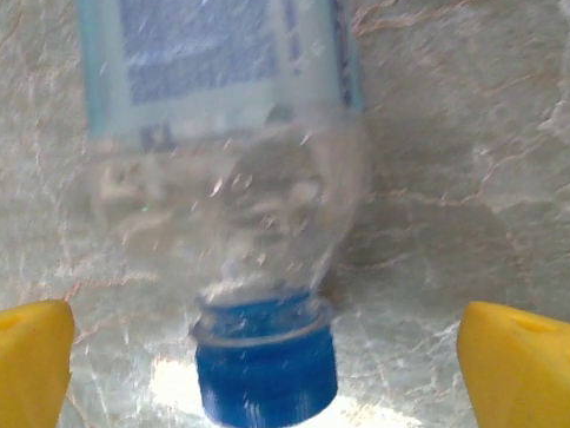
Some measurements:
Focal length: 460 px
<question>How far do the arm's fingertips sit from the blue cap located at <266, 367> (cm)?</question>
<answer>1.0 centimeters.</answer>
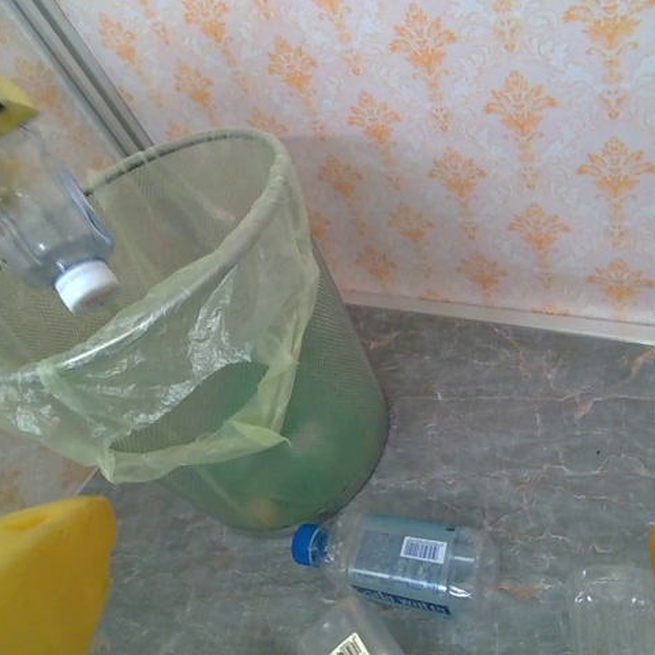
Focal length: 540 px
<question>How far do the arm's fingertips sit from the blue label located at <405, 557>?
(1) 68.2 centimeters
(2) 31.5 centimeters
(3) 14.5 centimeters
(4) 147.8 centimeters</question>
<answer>2</answer>
